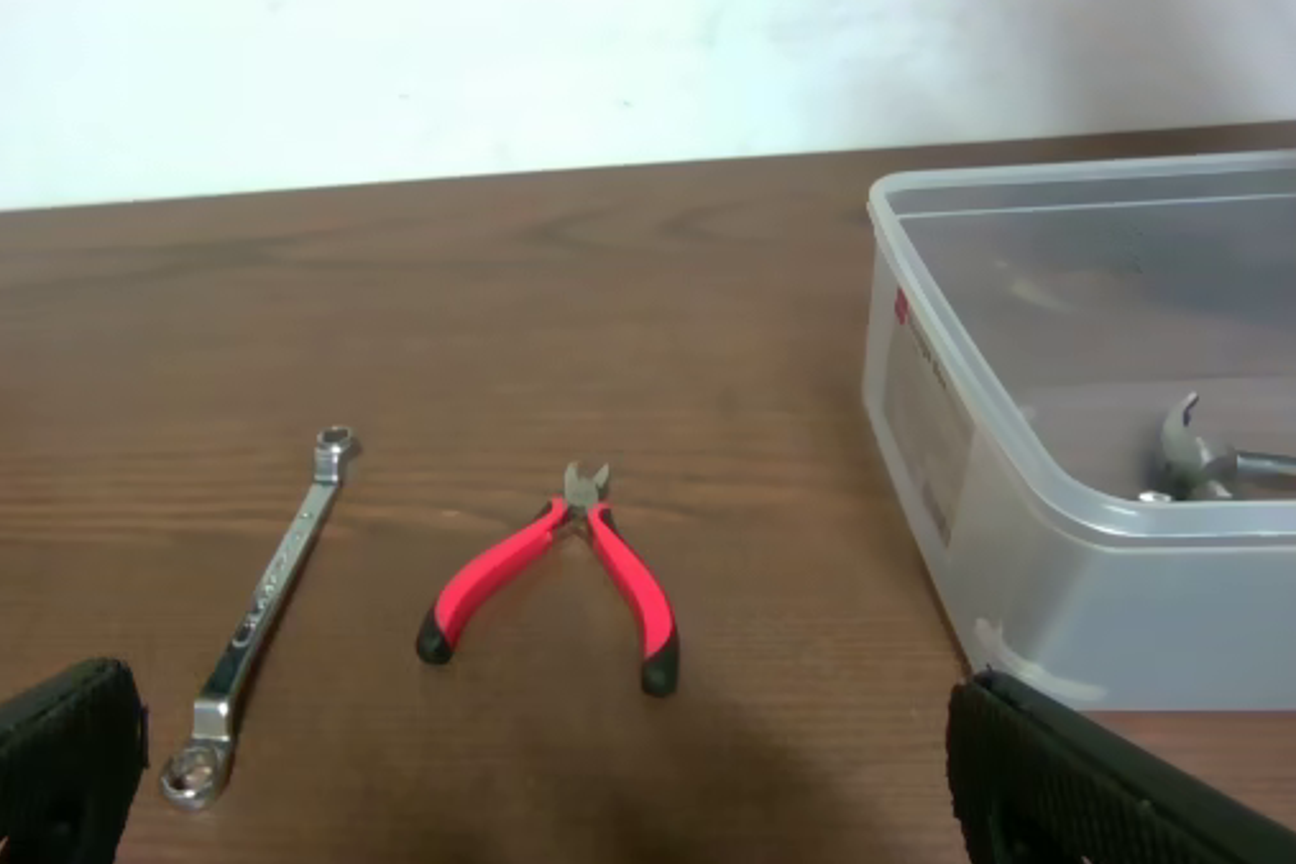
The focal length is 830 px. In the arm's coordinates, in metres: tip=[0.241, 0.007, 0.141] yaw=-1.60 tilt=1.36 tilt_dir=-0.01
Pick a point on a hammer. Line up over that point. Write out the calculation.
Hammer: pixel (1202, 466)
Going straight down, the gripper lands: below the image
Gap right in the image ≈ 0.237 m
Gap up in the image ≈ 0.181 m
Image right, in the arm's axes = (cos(yaw), sin(yaw)) = (cos(-1.60), sin(-1.60)) = (-0.029, -1.000)
Image up, in the arm's axes = (-sin(yaw), cos(yaw)) = (1.000, -0.029)
Move = gap right × image right + gap up × image up = 0.237 × (-0.029, -1.000) + 0.181 × (1.000, -0.029) = (0.174, -0.242) m
Goal = tip + move = (0.241, 0.007) + (0.174, -0.242) = (0.415, -0.235) m
Length of the move = √(0.174² + (-0.242)²) = 0.298 m
Lined up already (within 0.02 m)? 0.298 ≥ 0.02, so no
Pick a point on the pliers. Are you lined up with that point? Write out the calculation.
Pliers: pixel (573, 509)
Going straight down, the gripper lands: below the image
Gap right in the image ≈ -0.001 m
Gap up in the image ≈ 0.183 m
Image right, in the arm's axes = (cos(yaw), sin(yaw)) = (cos(-1.60), sin(-1.60)) = (-0.029, -1.000)
Image up, in the arm's axes = (-sin(yaw), cos(yaw)) = (1.000, -0.029)
Move = gap right × image right + gap up × image up = -0.001 × (-0.029, -1.000) + 0.183 × (1.000, -0.029) = (0.183, -0.004) m
Goal = tip + move = (0.241, 0.007) + (0.183, -0.004) = (0.424, 0.003) m
Length of the move = √(0.183² + (-0.004)²) = 0.183 m
Lined up (within 0.02 m)? 0.183 ≥ 0.02, so no
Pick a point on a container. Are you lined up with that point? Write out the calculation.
Container: pixel (1095, 290)
Going straight down, the gripper lands: below the image
Gap right in the image ≈ 0.221 m
Gap up in the image ≈ 0.253 m
Image right, in the arm's axes = (cos(yaw), sin(yaw)) = (cos(-1.60), sin(-1.60)) = (-0.029, -1.000)
Image up, in the arm's axes = (-sin(yaw), cos(yaw)) = (1.000, -0.029)
Move = gap right × image right + gap up × image up = 0.221 × (-0.029, -1.000) + 0.253 × (1.000, -0.029) = (0.247, -0.228) m
Goal = tip + move = (0.241, 0.007) + (0.247, -0.228) = (0.488, -0.221) m
Length of the move = √(0.247² + (-0.228)²) = 0.336 m
Lined up (within 0.02 m)? 0.336 ≥ 0.02, so no
